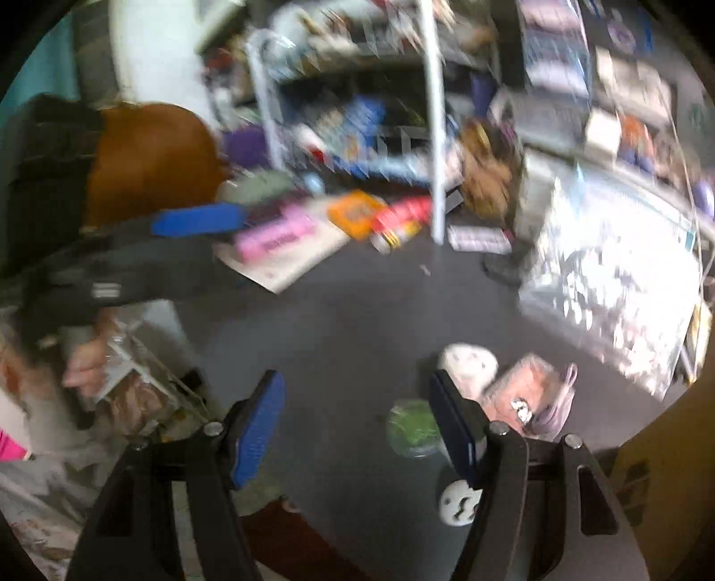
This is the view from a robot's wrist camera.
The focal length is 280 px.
1. At what distance from the camera does pixel 416,234 appear?
368 mm
2. How much farther from the viewer is pixel 316,210 than pixel 500,288?
171 mm
3. Compute the depth of pixel 129,368 in camera coordinates.
577 mm
4. I'd like the distance from the camera to pixel 490,390.
182 mm
5. Judge whether pixel 297,113 lies more than 760 mm away from the camera.
no
